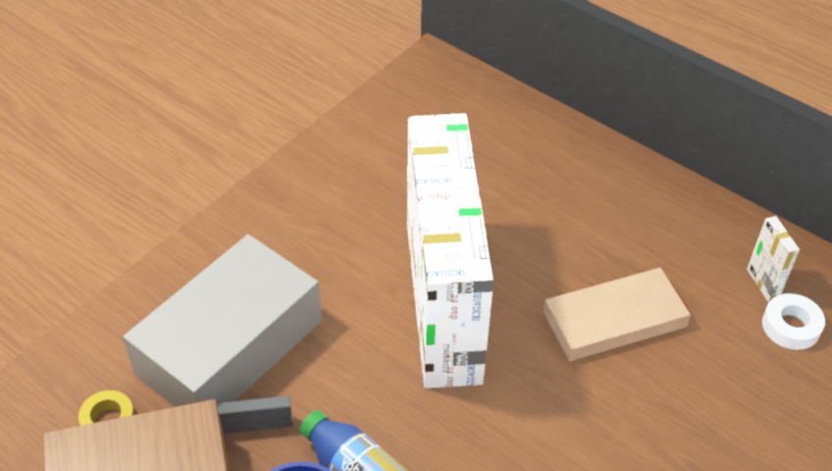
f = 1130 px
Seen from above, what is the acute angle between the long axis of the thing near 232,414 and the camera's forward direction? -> Roughly 82°
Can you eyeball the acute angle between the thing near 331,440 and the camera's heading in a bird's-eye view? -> Roughly 47°
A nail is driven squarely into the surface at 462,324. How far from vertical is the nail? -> Roughly 90°
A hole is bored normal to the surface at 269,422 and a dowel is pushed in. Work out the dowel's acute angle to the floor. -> Roughly 0°
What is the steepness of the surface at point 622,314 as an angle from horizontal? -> Roughly 0°
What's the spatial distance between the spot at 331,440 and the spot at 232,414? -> Roughly 4 inches
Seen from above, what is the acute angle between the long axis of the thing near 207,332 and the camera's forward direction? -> Roughly 38°
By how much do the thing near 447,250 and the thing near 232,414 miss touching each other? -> Roughly 6 inches
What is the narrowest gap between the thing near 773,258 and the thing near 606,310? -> Roughly 4 inches
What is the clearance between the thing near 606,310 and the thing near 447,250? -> Roughly 3 inches
